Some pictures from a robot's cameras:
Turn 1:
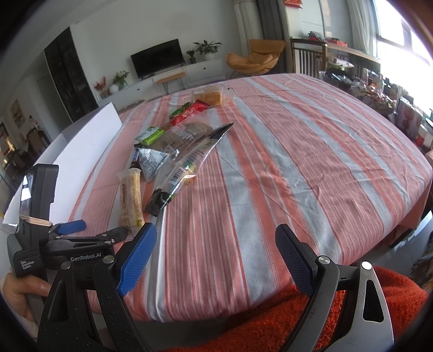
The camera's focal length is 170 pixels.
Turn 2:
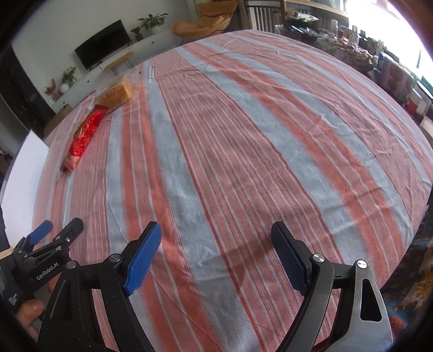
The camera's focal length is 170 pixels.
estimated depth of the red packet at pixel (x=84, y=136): 0.22 m.
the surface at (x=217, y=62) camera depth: 0.29 m.
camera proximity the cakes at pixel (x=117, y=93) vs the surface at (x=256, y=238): The surface at (x=256, y=238).
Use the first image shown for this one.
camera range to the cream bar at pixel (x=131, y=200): 0.22 m.
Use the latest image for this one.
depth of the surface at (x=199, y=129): 0.19 m.
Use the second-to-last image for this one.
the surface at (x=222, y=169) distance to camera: 0.25 m.
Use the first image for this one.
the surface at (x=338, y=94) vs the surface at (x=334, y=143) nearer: The surface at (x=334, y=143).
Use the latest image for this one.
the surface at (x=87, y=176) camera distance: 0.20 m.
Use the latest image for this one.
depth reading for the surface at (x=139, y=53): 1.83 m.
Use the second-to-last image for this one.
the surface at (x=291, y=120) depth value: 0.32 m.
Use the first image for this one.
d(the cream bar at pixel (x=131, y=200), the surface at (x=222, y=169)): 0.14 m.
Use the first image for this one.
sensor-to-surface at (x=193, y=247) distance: 0.17 m.
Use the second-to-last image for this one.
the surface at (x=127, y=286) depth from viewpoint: 0.06 m.
